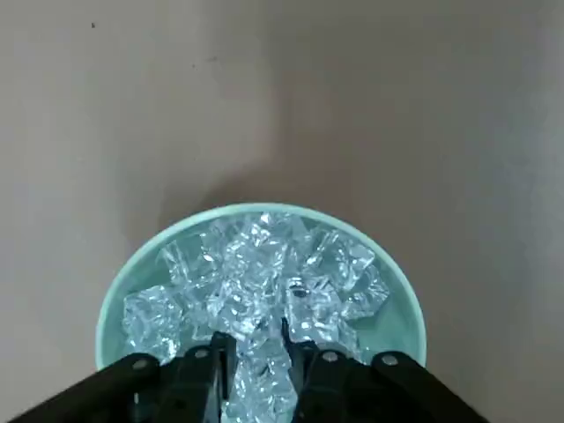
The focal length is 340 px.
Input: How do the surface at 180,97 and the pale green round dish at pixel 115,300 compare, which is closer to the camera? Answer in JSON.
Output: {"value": "pale green round dish at pixel 115,300"}
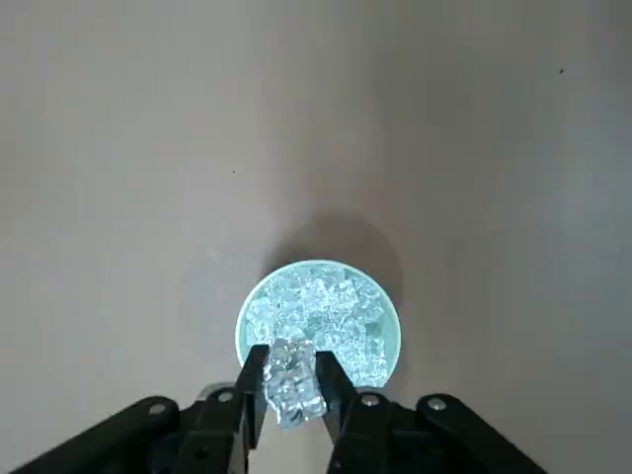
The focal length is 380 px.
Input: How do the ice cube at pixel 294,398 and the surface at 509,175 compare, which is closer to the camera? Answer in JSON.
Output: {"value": "ice cube at pixel 294,398"}
